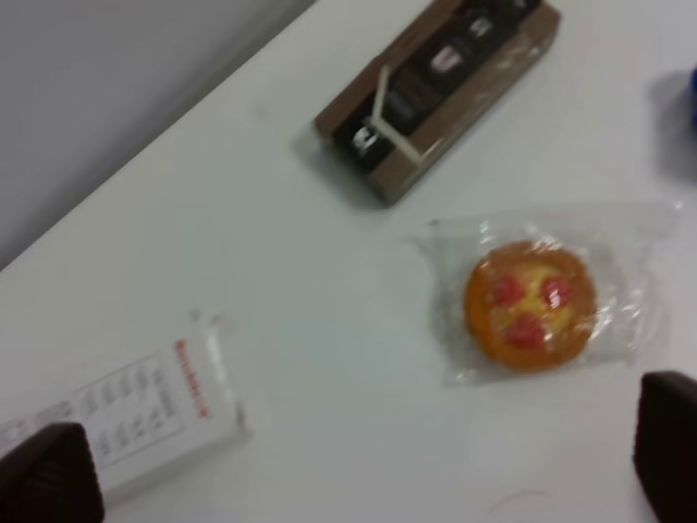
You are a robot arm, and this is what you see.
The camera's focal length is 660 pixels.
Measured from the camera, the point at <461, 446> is 379mm away.
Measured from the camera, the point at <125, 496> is 392mm away.
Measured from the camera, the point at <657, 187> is 402mm away.
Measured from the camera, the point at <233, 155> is 440mm away.
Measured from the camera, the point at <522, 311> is 369mm away.
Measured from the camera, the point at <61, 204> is 447mm away.
